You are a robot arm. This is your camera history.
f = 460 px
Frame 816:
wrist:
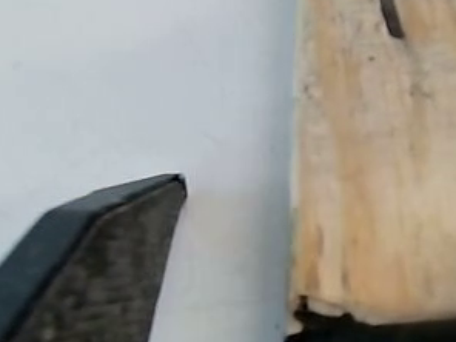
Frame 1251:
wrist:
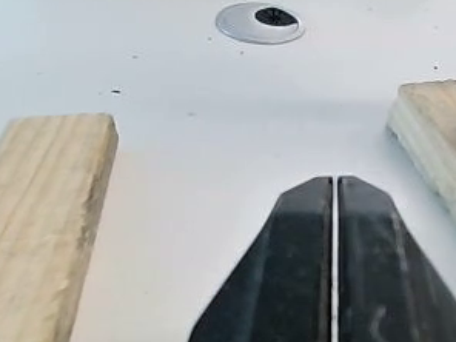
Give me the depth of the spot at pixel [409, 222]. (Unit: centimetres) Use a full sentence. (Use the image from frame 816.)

Judging by eye, the spot at pixel [409, 222] is 7.5cm from the camera.

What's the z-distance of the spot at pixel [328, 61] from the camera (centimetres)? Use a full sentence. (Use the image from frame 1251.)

The spot at pixel [328, 61] has a depth from the camera of 27.2cm.

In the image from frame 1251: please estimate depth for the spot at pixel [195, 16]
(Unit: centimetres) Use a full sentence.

Looking through the camera, the spot at pixel [195, 16] is about 30.7cm away.

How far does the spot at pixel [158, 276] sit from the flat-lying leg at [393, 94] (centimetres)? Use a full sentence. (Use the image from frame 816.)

Measured in 3D, the distance from the flat-lying leg at [393, 94] to the spot at pixel [158, 276] is 5.5cm.

